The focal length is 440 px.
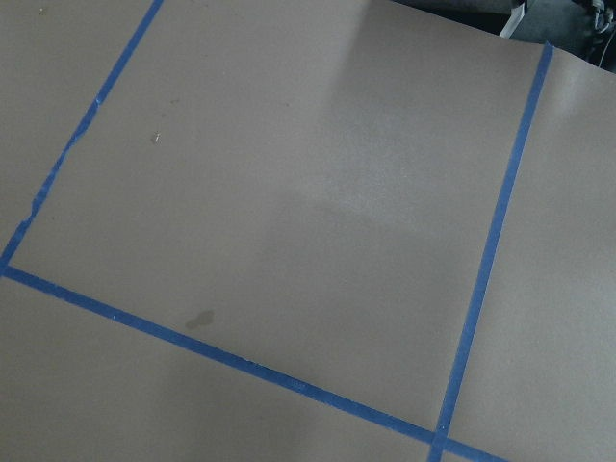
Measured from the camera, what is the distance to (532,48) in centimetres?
46.7

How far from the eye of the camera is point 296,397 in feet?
1.202

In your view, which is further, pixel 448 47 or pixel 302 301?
pixel 448 47

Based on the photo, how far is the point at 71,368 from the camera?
36.7cm

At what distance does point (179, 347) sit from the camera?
374mm

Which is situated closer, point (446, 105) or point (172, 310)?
point (172, 310)

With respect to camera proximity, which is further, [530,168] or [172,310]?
[530,168]

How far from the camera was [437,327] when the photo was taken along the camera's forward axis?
0.386 m

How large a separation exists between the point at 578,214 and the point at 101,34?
0.506 meters

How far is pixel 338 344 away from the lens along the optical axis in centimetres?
37.9

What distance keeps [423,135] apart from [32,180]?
372 millimetres

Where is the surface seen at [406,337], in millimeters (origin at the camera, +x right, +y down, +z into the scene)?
(84, 93, 383)

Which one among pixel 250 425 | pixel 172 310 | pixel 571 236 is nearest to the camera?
pixel 250 425

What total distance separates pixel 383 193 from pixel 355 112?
0.293 ft

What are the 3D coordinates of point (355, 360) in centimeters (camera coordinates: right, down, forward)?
(3.9, 11.1, 37.6)

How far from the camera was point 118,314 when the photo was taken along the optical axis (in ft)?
1.248

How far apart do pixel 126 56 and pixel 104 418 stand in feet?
1.123

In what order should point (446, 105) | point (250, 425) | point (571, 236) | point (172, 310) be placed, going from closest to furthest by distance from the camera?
point (250, 425), point (172, 310), point (571, 236), point (446, 105)

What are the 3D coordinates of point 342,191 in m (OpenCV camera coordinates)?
(0.031, -0.036, 0.418)

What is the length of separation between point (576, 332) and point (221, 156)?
1.169 feet

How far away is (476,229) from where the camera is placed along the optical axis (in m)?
0.411

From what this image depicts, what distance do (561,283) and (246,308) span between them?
11.10 inches

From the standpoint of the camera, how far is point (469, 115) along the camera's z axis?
444 millimetres
